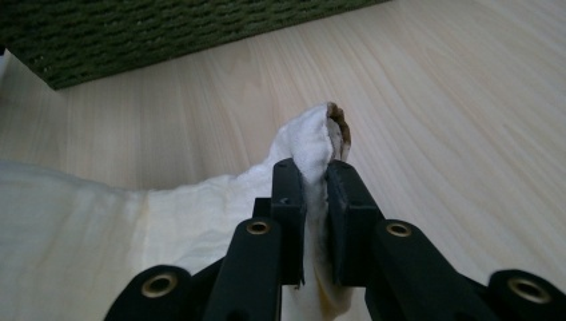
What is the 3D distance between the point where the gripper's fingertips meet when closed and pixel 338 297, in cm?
4.4

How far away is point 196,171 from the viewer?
223mm

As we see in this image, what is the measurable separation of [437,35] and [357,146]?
155 millimetres

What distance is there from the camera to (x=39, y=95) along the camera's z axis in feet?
0.96

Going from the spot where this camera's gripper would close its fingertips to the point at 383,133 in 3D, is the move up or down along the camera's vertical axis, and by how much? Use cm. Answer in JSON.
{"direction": "up", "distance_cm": 2.8}

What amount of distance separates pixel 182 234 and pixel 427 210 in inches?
6.27

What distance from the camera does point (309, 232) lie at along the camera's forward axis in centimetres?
8.5

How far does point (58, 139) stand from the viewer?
0.846 ft

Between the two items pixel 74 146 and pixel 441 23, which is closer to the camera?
pixel 74 146

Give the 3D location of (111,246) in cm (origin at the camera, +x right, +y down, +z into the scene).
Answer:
(-11.2, 5.6, 18.8)

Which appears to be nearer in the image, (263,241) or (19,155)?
(263,241)

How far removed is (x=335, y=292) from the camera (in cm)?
8.3

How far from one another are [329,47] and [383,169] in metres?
0.14

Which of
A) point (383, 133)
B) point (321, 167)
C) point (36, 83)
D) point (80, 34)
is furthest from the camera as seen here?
point (36, 83)

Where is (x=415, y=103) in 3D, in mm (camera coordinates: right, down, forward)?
(109, -46, 237)

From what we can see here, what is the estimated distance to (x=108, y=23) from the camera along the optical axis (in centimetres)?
24.9

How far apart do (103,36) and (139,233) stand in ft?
0.60

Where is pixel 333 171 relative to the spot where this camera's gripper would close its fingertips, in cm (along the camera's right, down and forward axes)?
(0.7, -0.3, -2.2)

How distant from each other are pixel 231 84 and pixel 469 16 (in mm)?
246

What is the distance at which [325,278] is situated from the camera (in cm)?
8.3

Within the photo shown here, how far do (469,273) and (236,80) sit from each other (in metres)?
0.23

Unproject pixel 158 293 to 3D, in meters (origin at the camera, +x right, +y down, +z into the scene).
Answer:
(-0.023, 0.025, 0.054)

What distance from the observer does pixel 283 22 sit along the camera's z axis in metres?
0.30

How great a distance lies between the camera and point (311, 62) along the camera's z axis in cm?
27.5

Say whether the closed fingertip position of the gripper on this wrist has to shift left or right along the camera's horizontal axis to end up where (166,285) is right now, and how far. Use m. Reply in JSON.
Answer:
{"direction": "left", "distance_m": 0.032}

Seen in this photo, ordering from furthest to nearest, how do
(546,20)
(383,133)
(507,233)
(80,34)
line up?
1. (546,20)
2. (80,34)
3. (383,133)
4. (507,233)

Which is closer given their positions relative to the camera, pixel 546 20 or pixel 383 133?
pixel 383 133
